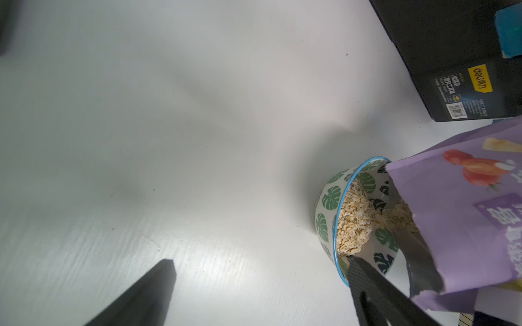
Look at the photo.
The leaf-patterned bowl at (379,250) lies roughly eighteen centimetres from the fingertips.
